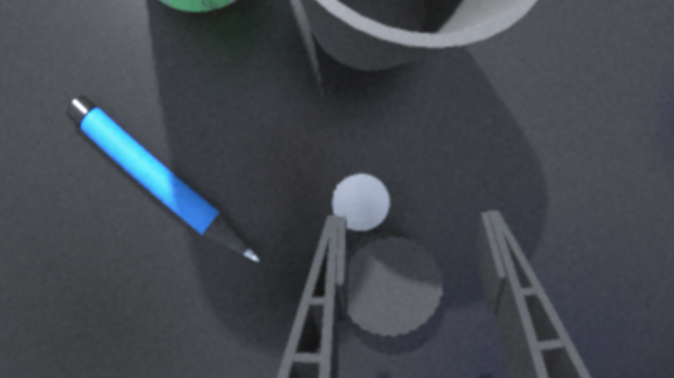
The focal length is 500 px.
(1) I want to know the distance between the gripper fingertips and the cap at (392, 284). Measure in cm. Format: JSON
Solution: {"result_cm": 6.1}
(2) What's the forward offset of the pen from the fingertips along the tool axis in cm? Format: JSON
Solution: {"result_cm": 4.6}
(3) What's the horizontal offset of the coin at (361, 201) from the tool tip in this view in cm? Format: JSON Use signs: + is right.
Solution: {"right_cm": -1.3}
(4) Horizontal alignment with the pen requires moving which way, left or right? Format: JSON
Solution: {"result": "left"}
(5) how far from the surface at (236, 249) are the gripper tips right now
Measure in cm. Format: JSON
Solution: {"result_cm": 8.1}
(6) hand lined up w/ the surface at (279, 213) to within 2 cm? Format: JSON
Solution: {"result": false}
